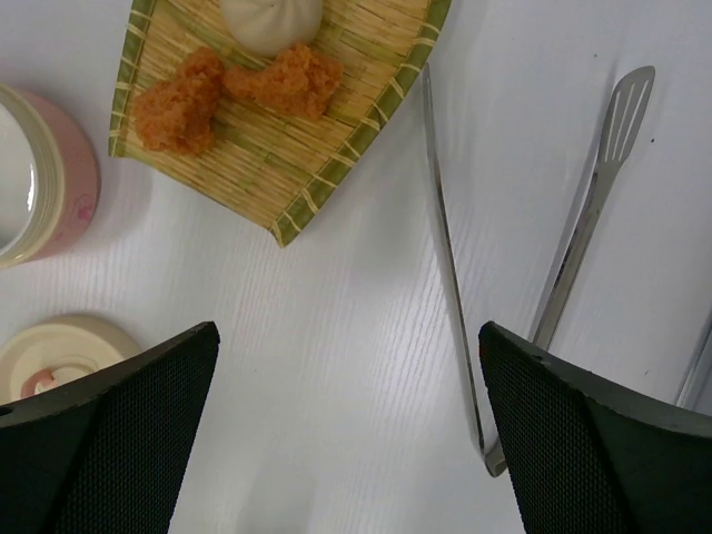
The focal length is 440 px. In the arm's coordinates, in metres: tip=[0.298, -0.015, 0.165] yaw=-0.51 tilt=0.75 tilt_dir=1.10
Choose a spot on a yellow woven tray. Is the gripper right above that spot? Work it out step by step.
Yellow woven tray: pixel (334, 156)
Going straight down, the gripper lands at: (354, 272)
Offset right in the picture: about -0.013 m
Offset up in the picture: about 0.074 m
Picture right, in the arm's axes = (cos(yaw), sin(yaw)) = (cos(-0.51), sin(-0.51)) = (0.873, -0.488)
Picture up, in the arm's axes = (-sin(yaw), cos(yaw)) = (0.488, 0.873)
Move = offset right * picture right + offset up * picture up = -0.013 * (0.873, -0.488) + 0.074 * (0.488, 0.873) = (0.025, 0.071) m
Goal = tip + move = (0.298, -0.015) + (0.025, 0.071) = (0.323, 0.056) m
Distance to move = sqrt(0.025^2 + 0.071^2) = 0.075 m
Lined up (within 0.02 m)? 0.075 >= 0.02, so no
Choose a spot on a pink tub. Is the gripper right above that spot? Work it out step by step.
Pink tub: pixel (56, 178)
Going straight down, the gripper lands at: (354, 272)
Offset right in the picture: about -0.176 m
Offset up in the picture: about 0.059 m
Picture right, in the arm's axes = (cos(yaw), sin(yaw)) = (cos(-0.51), sin(-0.51)) = (0.873, -0.488)
Picture up, in the arm's axes = (-sin(yaw), cos(yaw)) = (0.488, 0.873)
Move = offset right * picture right + offset up * picture up = -0.176 * (0.873, -0.488) + 0.059 * (0.488, 0.873) = (-0.125, 0.137) m
Goal = tip + move = (0.298, -0.015) + (-0.125, 0.137) = (0.173, 0.122) m
Distance to move = sqrt((-0.125)^2 + 0.137^2) = 0.185 m
Lined up (within 0.02 m)? 0.185 >= 0.02, so no
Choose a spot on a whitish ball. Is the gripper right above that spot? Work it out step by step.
Whitish ball: pixel (273, 19)
Going straight down, the gripper lands at: (354, 272)
Offset right in the picture: about -0.046 m
Offset up in the picture: about 0.148 m
Picture right, in the arm's axes = (cos(yaw), sin(yaw)) = (cos(-0.51), sin(-0.51)) = (0.873, -0.488)
Picture up, in the arm's axes = (-sin(yaw), cos(yaw)) = (0.488, 0.873)
Move = offset right * picture right + offset up * picture up = -0.046 * (0.873, -0.488) + 0.148 * (0.488, 0.873) = (0.032, 0.152) m
Goal = tip + move = (0.298, -0.015) + (0.032, 0.152) = (0.330, 0.137) m
Distance to move = sqrt(0.032^2 + 0.152^2) = 0.155 m
Lined up (within 0.02 m)? 0.155 >= 0.02, so no
